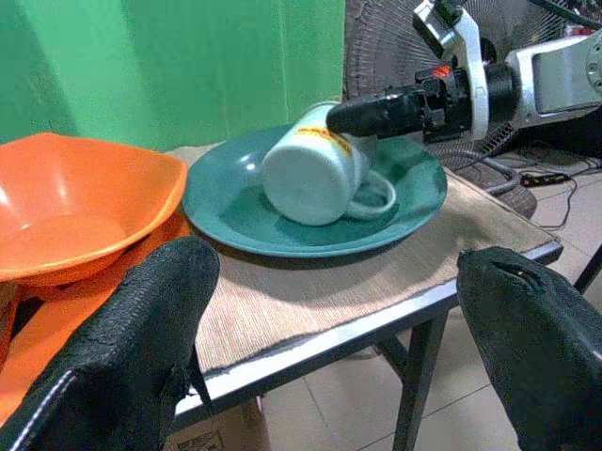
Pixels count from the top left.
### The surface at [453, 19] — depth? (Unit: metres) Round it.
0.26

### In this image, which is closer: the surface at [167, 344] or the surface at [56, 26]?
surface at [167, 344]

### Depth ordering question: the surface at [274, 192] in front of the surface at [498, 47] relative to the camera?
Yes.

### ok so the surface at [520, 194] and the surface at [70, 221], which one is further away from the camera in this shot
surface at [520, 194]

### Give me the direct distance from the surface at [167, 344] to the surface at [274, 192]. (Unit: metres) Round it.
0.24

